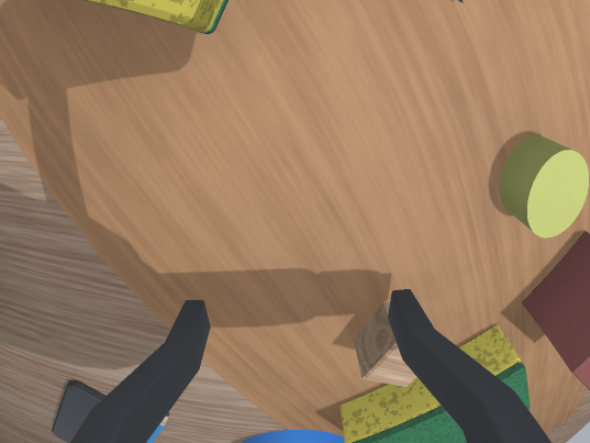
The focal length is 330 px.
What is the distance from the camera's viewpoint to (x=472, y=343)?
0.163m

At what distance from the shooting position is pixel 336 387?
0.589 ft

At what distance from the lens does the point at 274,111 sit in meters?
0.108

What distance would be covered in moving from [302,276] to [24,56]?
153mm

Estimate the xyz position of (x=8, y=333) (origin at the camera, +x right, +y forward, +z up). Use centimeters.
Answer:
(-20.2, 16.0, -7.9)

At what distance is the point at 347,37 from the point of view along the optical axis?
98mm

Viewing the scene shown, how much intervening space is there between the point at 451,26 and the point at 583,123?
0.087m

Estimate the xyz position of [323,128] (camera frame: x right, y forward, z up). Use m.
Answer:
(0.010, 0.112, 0.033)

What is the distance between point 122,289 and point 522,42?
208 millimetres

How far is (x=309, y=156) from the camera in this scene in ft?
0.382

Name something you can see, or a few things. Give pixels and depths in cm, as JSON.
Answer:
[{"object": "sponge", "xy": [415, 418], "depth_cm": 14.9}, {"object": "cylinder", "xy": [544, 185], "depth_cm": 10.2}, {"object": "block", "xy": [381, 352], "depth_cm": 13.2}, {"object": "pen", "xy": [156, 432], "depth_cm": 19.6}]

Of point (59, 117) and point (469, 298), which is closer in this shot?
point (59, 117)

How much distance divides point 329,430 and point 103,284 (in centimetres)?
18.3

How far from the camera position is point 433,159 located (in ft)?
0.388

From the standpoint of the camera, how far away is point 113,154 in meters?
0.112

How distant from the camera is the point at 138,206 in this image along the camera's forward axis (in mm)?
122

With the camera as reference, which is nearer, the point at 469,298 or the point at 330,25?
the point at 330,25
